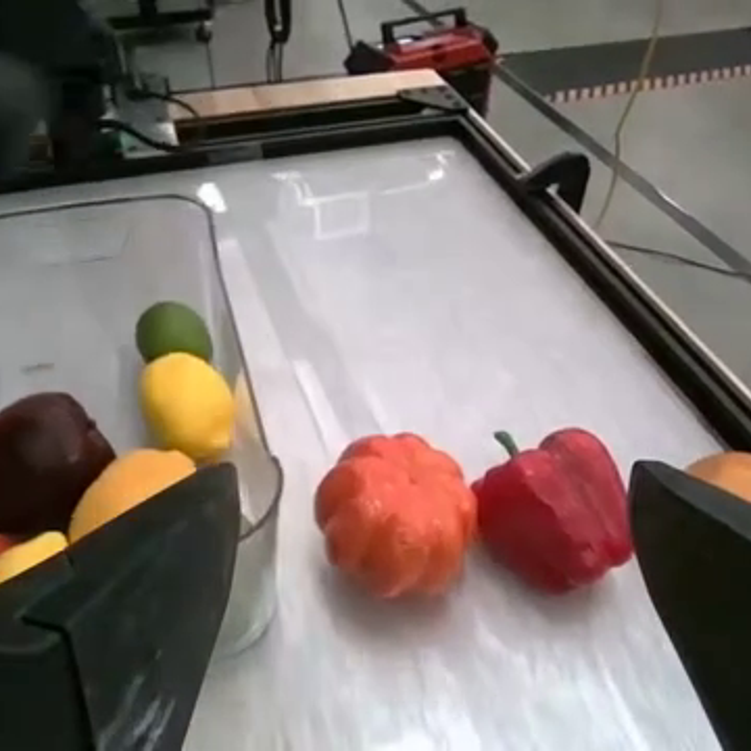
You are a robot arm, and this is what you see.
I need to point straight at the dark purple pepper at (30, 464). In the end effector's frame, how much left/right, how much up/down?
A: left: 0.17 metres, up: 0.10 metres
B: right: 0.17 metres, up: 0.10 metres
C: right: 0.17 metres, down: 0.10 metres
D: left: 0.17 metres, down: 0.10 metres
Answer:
D
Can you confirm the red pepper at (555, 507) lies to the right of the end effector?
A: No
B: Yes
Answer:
B
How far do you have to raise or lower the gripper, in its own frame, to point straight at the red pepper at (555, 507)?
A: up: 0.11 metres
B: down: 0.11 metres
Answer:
B
